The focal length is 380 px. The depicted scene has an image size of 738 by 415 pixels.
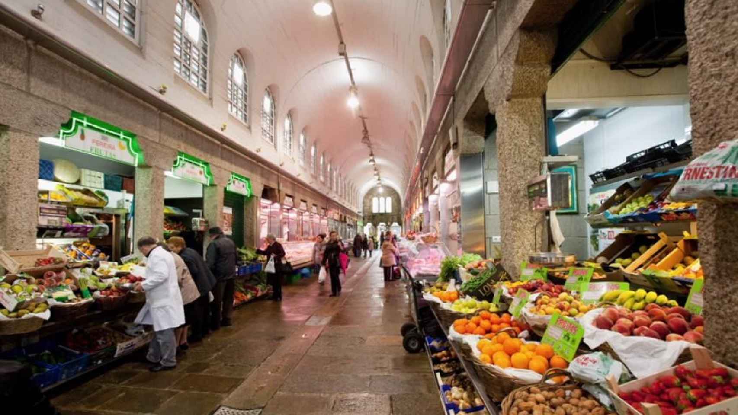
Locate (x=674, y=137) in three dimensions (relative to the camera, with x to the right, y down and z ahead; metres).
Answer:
(4.67, -1.07, 5.84)

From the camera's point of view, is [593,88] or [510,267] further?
[593,88]

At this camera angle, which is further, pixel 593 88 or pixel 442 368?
pixel 593 88

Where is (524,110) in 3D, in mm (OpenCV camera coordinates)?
(1729, -1072, 4234)

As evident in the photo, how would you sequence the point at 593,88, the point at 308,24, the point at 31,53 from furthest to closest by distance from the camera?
the point at 308,24 → the point at 593,88 → the point at 31,53

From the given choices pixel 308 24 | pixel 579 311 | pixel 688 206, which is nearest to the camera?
pixel 579 311

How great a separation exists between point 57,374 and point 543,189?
16.1 ft

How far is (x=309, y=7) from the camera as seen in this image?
29.2 feet

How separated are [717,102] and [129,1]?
7.12 m

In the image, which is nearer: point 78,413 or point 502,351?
point 502,351

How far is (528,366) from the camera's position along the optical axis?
1.96 m

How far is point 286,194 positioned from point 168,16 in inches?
296

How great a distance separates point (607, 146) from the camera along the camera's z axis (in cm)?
742

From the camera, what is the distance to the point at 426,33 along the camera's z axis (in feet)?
27.0

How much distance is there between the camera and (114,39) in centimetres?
525

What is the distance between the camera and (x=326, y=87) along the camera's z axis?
13.7 metres

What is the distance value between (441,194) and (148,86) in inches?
281

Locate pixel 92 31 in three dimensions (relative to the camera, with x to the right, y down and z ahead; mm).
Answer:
(-3528, -2246, 4879)

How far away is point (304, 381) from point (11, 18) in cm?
456

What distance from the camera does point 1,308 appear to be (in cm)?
327

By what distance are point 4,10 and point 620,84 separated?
7.16 m

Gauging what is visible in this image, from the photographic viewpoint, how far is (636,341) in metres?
1.69

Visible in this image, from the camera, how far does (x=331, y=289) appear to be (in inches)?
393
